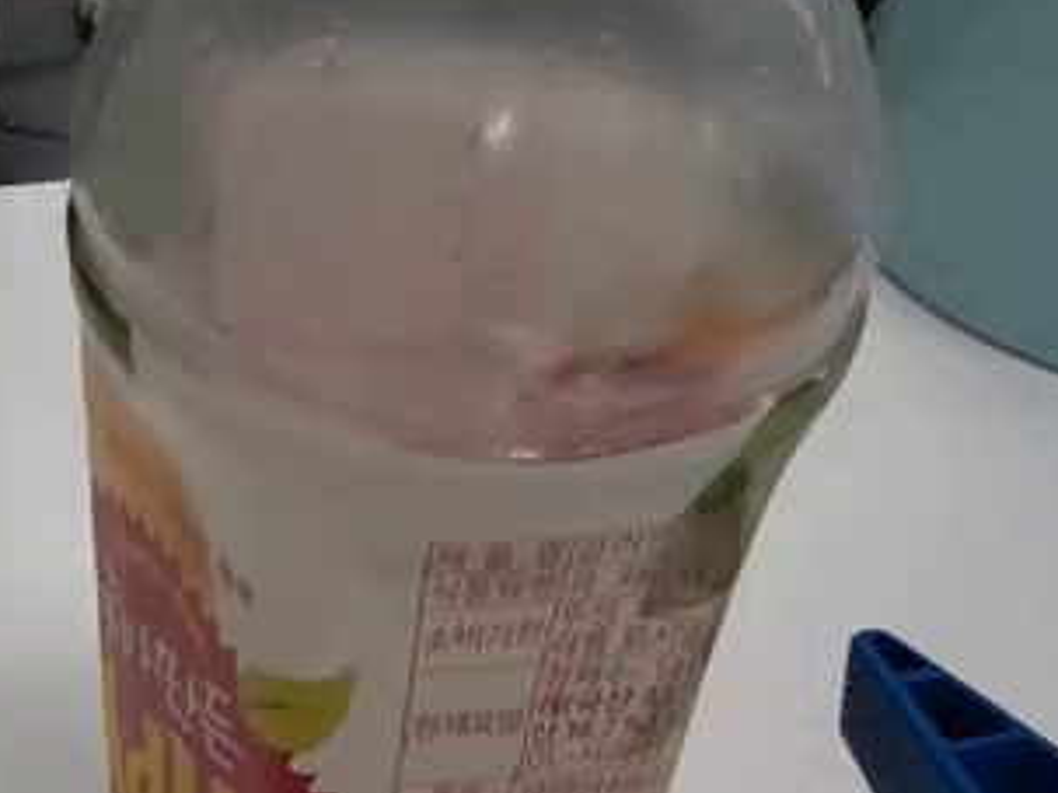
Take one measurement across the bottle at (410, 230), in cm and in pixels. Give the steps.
True span ≈ 6.1 cm
Endpoints: (71, 216), (856, 250)
Apparent span = √((856 - 71)² + (250 - 216)²) = 786 px
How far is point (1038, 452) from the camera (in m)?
0.313
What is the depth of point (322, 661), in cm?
10.8
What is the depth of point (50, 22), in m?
2.402
